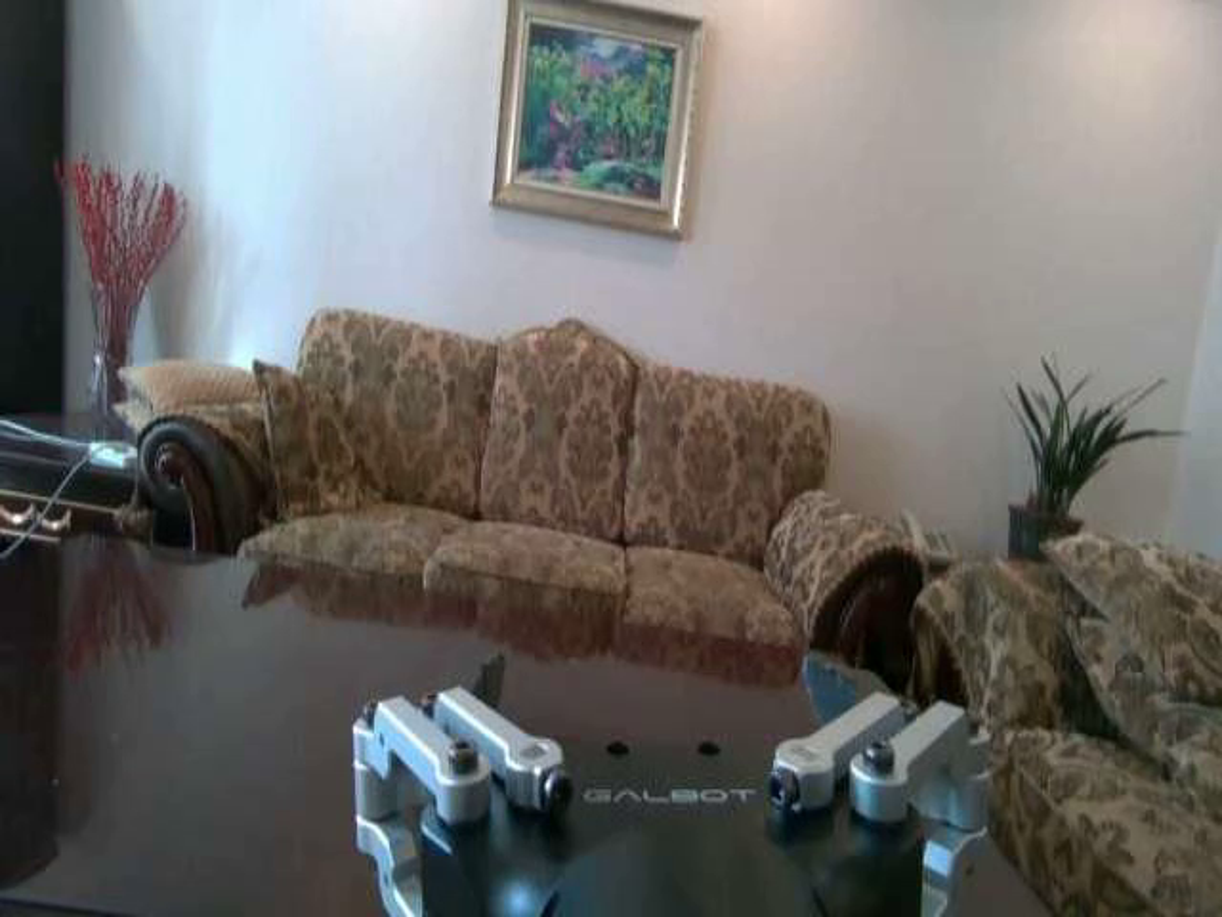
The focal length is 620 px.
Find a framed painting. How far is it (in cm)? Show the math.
Position in the image: (600, 75)
Edge pixels: (501, 106), (691, 124)
Size in the image = √((691 - 501)² + (124 - 106)²) = 191 px
True size ≈ 78.4 cm
Depth = focal length × true size / size in the image = 620 × 78.4 / 191 = 254.5 cm
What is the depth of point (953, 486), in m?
2.653
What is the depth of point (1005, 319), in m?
2.609
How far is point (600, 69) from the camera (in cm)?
253.7
